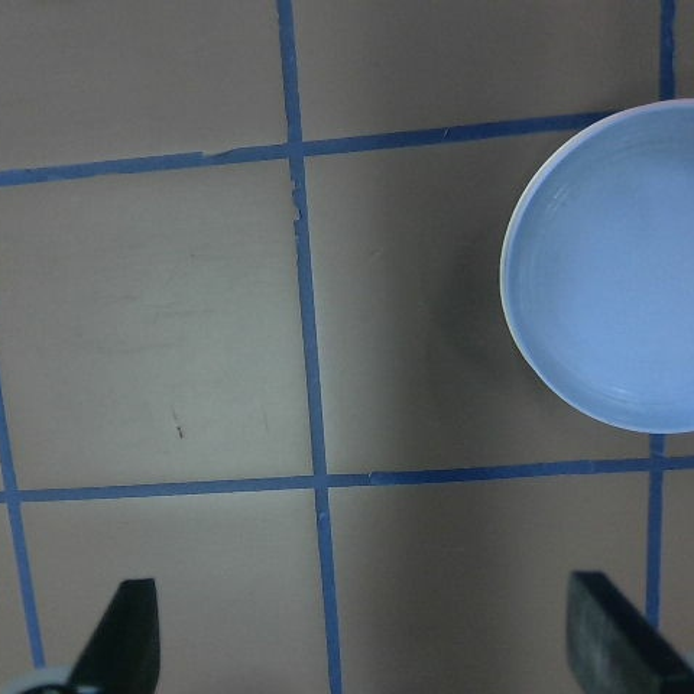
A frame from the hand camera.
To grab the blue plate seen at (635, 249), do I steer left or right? Right.
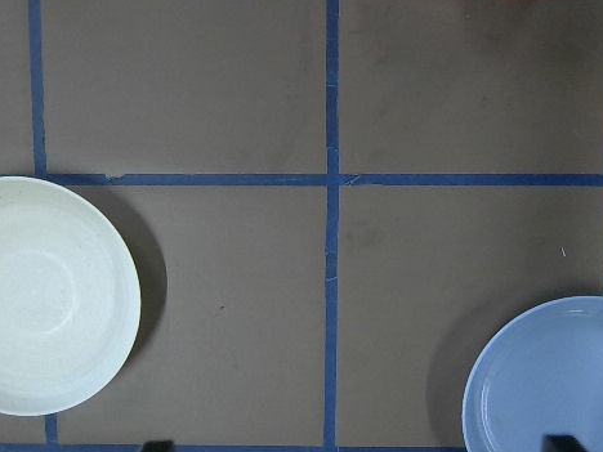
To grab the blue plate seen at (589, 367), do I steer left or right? Right.
